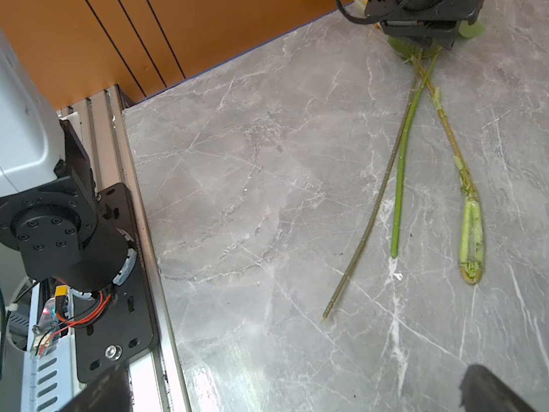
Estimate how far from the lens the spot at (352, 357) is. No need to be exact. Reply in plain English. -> It's 11 inches away.
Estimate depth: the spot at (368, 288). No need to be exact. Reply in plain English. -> Approximately 12 inches.
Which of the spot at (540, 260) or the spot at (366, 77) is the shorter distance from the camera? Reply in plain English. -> That's the spot at (540, 260).
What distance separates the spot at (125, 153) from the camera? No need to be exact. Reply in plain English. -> The camera is 18 inches from the spot at (125, 153).
